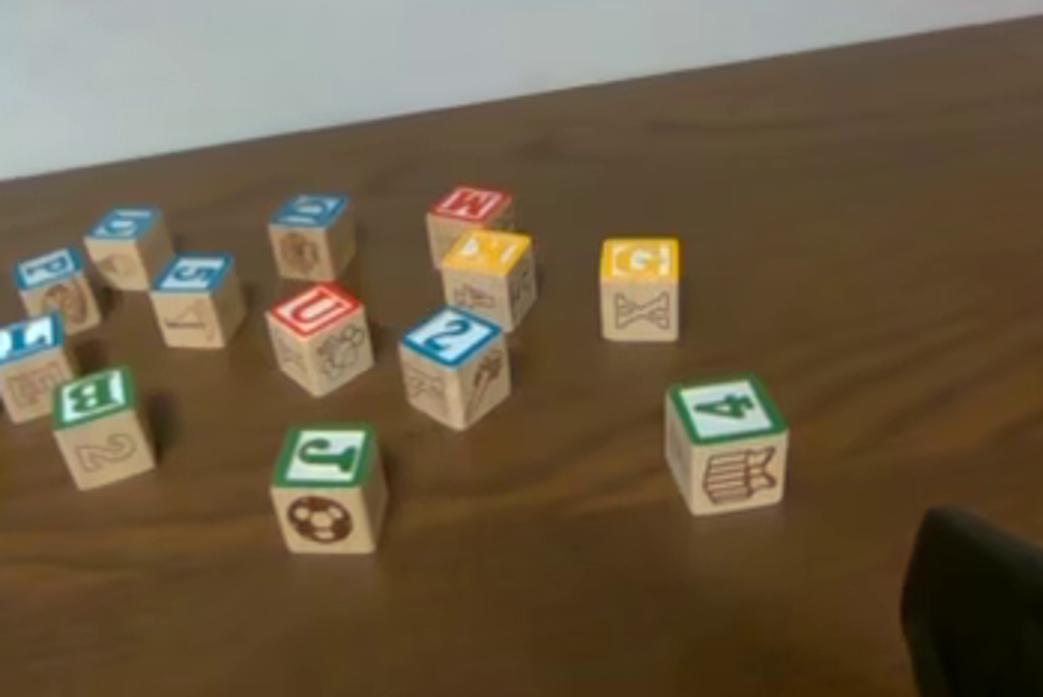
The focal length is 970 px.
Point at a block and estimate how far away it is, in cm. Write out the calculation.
Position in the image: (724, 432)
Endpoints: (727, 378), (727, 510)
Size in pixels = 510 - 378 = 132 px
Real size ≈ 4.2 cm
Depth = focal length · real size / size in pixels = 970 · 4.2 / 132 = 30.9 cm
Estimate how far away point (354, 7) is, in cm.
58.7
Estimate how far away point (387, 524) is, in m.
0.33
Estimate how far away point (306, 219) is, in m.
0.46
